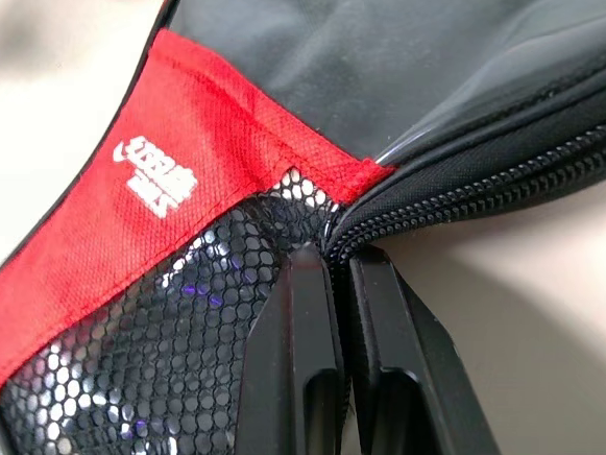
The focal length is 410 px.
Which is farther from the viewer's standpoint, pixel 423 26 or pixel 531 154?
pixel 423 26

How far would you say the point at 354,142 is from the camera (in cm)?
10.3

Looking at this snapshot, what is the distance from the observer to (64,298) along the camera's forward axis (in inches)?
4.63

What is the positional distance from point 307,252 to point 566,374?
0.190 feet

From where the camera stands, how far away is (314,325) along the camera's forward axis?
0.066 meters

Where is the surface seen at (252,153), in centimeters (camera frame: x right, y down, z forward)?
(-1.3, -1.9, 10.8)

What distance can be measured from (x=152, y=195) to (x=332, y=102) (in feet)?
0.185

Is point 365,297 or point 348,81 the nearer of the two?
point 365,297

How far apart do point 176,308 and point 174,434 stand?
1.16 inches

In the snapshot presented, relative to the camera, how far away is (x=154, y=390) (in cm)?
10.1

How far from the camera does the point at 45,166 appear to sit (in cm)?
19.1

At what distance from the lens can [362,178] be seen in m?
0.091

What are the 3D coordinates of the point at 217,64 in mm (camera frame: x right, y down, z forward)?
(-26, -50, 124)

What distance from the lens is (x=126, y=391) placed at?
0.342ft

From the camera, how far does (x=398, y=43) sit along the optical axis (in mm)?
103

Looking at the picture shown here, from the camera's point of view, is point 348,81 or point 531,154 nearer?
point 531,154

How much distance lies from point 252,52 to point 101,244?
0.072 metres

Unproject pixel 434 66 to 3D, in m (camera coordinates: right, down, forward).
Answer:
(0.032, -0.039, 0.098)

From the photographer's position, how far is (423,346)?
0.210 ft

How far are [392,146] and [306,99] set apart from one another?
0.098 ft

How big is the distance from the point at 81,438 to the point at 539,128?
5.02 inches
